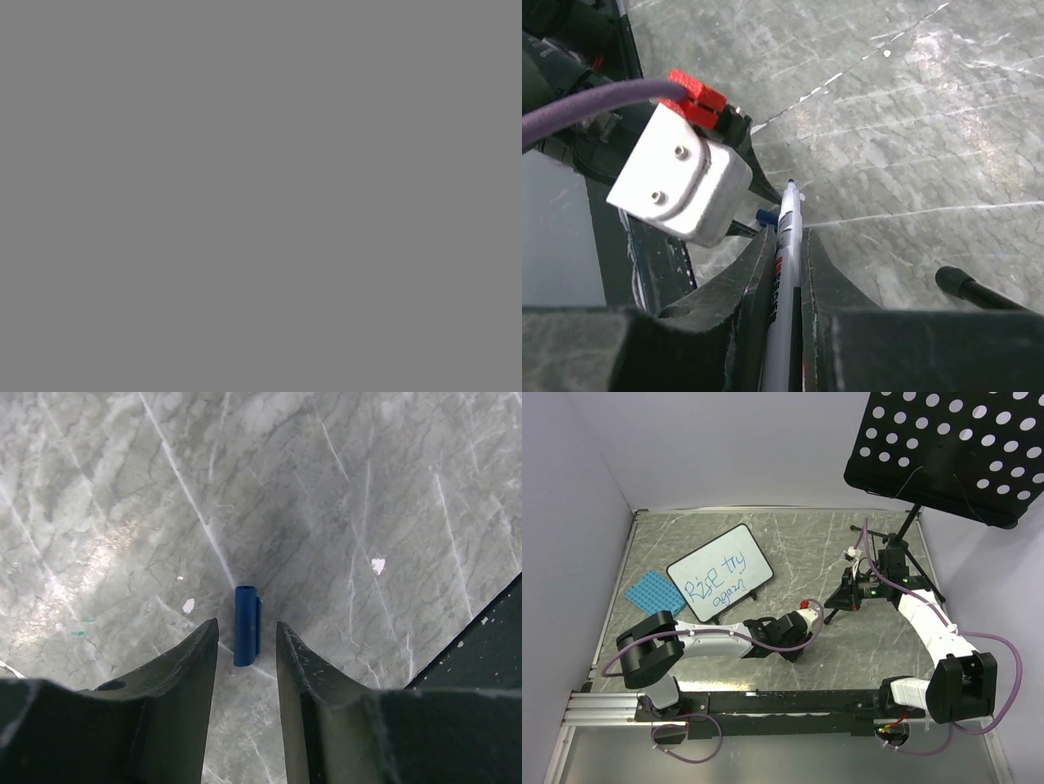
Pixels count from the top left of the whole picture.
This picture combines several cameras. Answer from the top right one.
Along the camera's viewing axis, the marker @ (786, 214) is 16 centimeters out.
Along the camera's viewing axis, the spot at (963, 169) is 28 centimeters out.
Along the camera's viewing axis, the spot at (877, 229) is 31 centimeters out.
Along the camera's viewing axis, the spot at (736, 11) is 43 centimeters out.
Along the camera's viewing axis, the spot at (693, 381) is 6 centimeters out.
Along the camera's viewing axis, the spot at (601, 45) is 52 centimeters out.
